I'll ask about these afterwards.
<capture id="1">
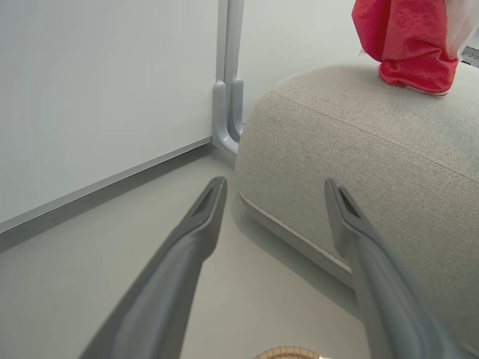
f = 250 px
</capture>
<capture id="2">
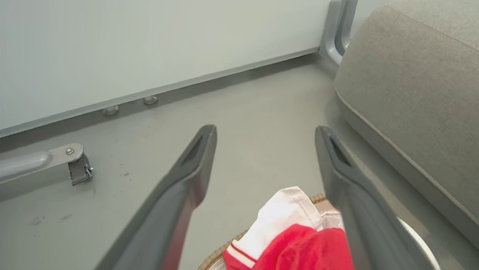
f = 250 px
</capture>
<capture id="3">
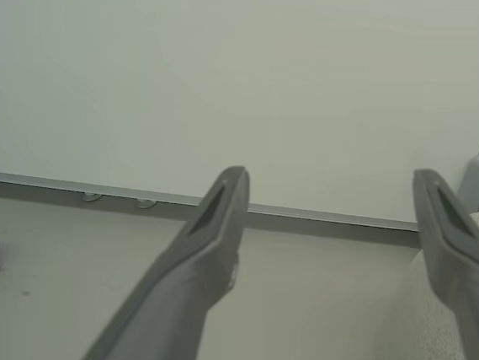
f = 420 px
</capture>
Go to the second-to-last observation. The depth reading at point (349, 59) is 51 cm.
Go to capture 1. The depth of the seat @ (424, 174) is 27 cm.
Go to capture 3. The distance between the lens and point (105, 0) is 56 cm.
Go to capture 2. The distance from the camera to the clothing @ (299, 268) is 30 cm.
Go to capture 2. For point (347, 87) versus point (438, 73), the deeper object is point (347, 87).
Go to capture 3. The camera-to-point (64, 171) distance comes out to 76 cm.
